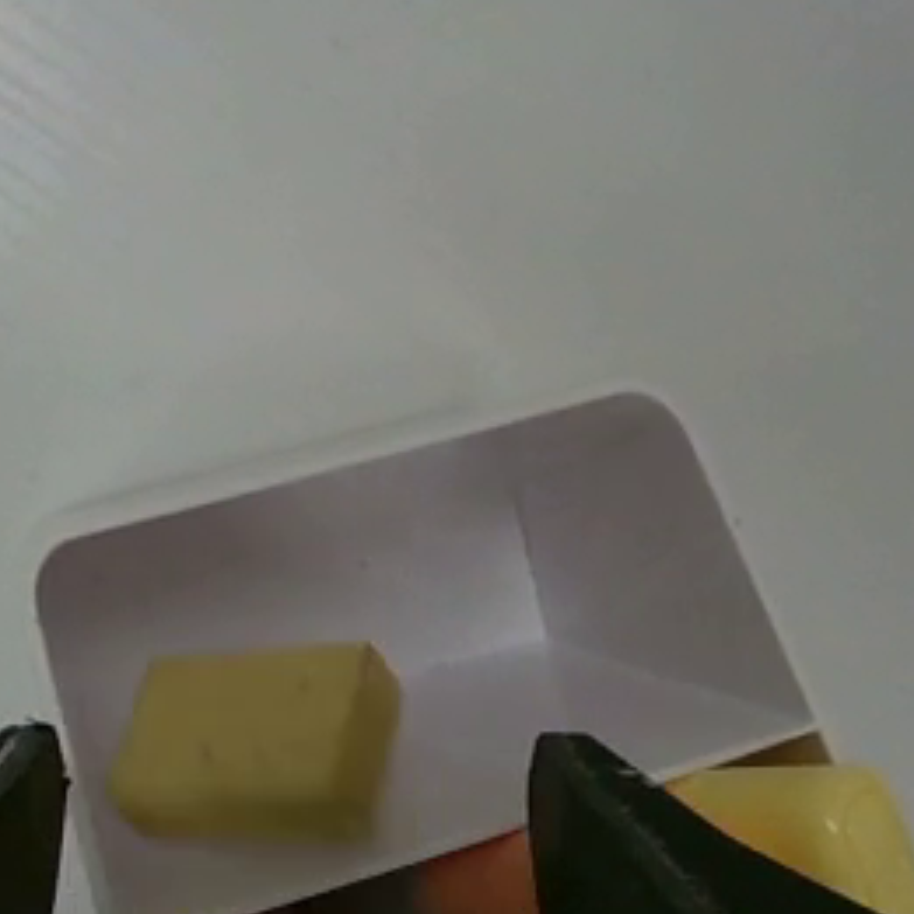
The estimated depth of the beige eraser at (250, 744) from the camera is 172 mm.
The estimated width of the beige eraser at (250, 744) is 34 mm.
